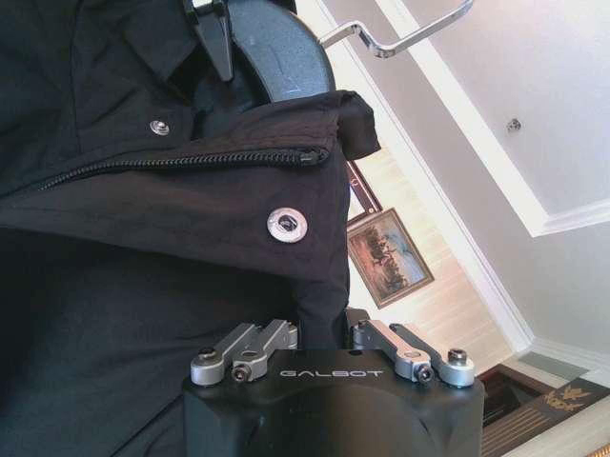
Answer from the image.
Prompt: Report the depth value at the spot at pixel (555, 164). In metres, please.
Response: about 2.28 metres

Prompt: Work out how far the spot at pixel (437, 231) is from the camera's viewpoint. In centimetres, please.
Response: about 370 centimetres

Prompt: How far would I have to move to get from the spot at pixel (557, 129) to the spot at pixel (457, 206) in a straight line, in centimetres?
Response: about 149 centimetres

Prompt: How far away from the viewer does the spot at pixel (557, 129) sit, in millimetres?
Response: about 2126 millimetres

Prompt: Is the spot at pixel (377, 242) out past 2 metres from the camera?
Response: yes

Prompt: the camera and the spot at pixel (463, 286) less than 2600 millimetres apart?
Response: no

